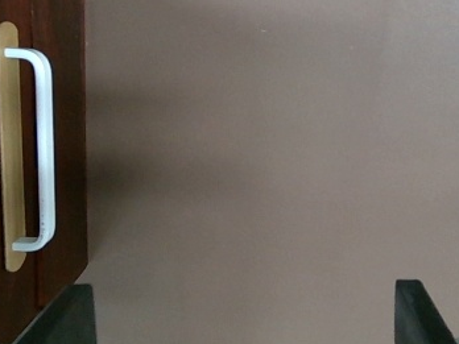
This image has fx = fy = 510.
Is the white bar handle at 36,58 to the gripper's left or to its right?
Left
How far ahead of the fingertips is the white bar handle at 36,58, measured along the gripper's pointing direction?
About 25.0 cm
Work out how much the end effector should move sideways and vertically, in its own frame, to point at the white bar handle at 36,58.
Left: 17.8 cm and up: 4.6 cm
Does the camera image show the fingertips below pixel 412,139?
Yes
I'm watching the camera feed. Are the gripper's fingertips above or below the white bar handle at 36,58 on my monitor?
Below
